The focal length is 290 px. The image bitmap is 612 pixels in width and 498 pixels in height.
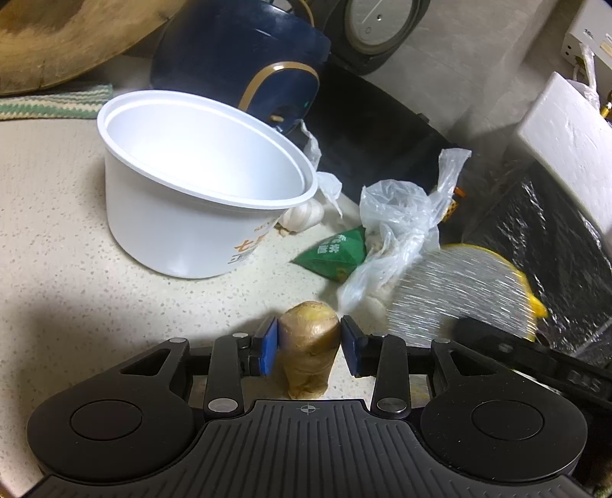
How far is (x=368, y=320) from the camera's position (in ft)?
0.830

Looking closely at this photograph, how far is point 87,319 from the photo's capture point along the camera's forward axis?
122 millimetres

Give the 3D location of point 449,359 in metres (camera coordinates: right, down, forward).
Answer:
(0.045, 0.033, 0.077)

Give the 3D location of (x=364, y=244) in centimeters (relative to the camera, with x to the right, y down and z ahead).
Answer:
(5.9, -0.8, 28.5)

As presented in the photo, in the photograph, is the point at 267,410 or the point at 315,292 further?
the point at 315,292

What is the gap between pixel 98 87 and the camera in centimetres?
27.1

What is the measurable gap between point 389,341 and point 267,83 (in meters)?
0.278

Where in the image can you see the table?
(58,229)

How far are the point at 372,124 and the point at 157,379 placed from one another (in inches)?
16.92

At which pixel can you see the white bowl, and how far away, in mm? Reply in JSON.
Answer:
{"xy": [199, 215], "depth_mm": 133}

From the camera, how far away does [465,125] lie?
0.592m

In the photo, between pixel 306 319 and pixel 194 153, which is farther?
pixel 194 153

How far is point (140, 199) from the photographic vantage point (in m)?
0.125

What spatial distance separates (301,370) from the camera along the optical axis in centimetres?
14.0

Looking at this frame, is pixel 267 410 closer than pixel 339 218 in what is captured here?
Yes

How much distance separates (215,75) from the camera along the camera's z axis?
25.1cm

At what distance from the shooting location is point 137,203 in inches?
5.04

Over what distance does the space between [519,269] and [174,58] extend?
65.1 cm

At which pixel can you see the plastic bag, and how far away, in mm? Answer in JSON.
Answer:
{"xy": [397, 229], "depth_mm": 289}

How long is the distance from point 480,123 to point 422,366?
724mm
